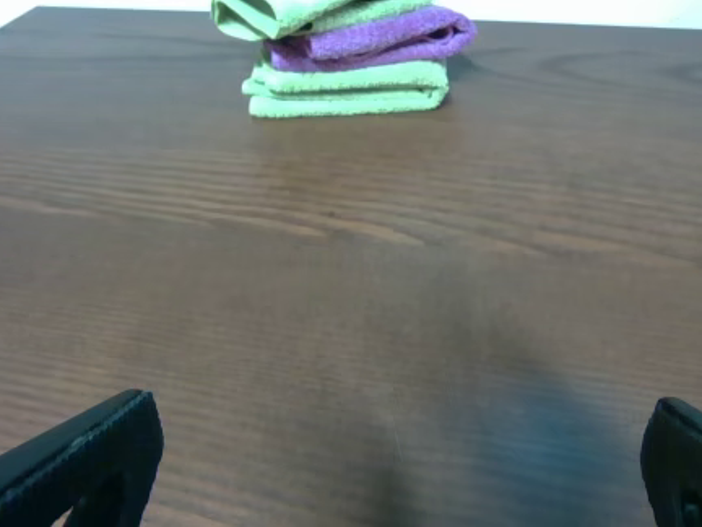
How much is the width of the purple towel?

Somewhere near 3.3 cm.

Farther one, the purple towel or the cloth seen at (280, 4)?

I think the purple towel.

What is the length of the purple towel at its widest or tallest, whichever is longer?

I make the purple towel about 16.3 cm.

